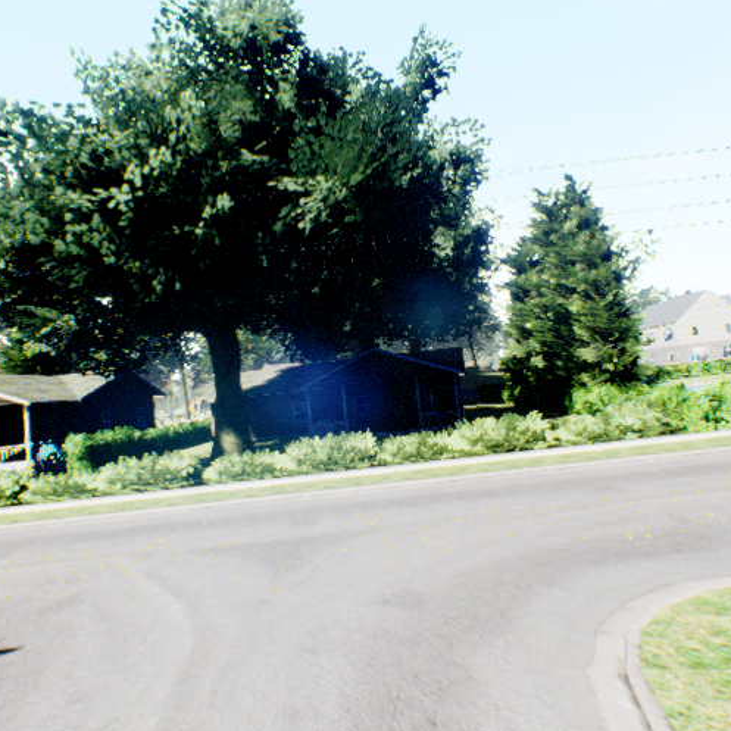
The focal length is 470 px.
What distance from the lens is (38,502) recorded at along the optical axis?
19.8m

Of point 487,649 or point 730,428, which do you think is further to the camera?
point 730,428

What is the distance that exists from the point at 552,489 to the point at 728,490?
157 inches

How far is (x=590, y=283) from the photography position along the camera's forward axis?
30.2 meters

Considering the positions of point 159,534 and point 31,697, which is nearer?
point 31,697

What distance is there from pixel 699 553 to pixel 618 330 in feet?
81.1

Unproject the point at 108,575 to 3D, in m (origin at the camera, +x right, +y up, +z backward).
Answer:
(-5.33, -4.35, -10.18)

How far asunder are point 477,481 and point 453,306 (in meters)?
33.7

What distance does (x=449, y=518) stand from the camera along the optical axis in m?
11.3

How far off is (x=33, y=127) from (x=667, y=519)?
2090cm

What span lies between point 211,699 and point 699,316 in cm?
8247

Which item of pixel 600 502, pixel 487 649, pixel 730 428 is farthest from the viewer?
pixel 730 428

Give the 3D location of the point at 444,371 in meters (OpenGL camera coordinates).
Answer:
(5.23, -0.33, -30.43)

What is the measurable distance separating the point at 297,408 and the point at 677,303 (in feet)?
209

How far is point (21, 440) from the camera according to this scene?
33.3 meters

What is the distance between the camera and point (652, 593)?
21.8ft

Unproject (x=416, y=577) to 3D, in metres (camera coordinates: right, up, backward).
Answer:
(0.90, -3.61, -8.18)

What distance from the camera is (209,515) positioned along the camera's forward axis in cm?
1458

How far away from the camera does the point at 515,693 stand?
4981 millimetres

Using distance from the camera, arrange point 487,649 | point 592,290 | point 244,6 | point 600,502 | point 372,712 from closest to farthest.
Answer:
point 372,712 < point 487,649 < point 600,502 < point 244,6 < point 592,290

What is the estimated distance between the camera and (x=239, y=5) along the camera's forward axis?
21.1 m

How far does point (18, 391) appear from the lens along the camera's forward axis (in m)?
29.2

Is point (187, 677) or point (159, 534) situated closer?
point (187, 677)
